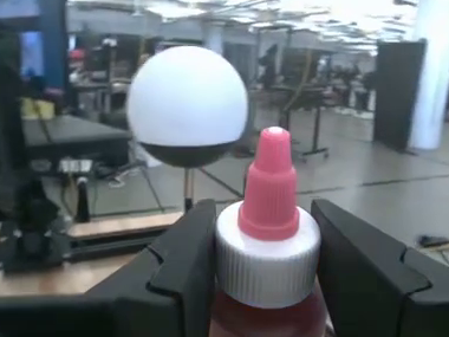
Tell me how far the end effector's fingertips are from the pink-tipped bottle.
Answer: Approximately 2.8 cm.
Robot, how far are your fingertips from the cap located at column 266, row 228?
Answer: Around 2.1 cm to the cap located at column 266, row 228.
